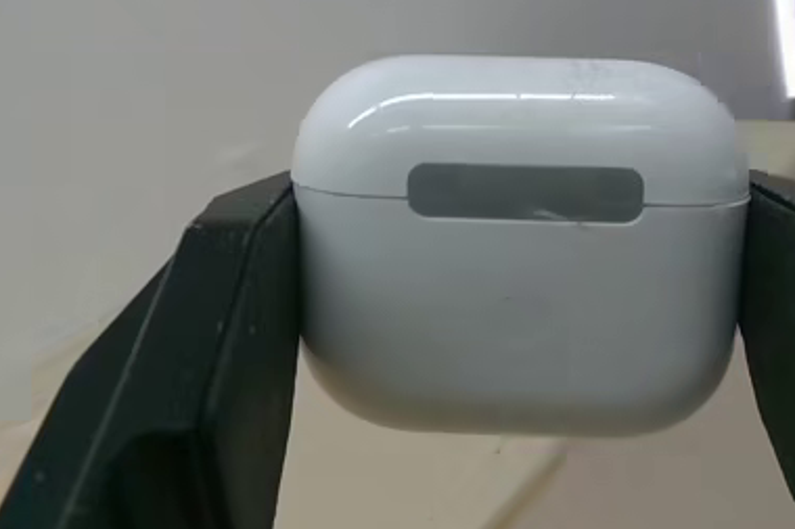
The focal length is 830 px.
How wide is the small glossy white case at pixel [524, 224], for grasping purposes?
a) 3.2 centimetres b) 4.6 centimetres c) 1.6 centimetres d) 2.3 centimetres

b

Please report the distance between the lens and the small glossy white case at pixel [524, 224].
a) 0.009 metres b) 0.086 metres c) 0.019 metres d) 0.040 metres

b

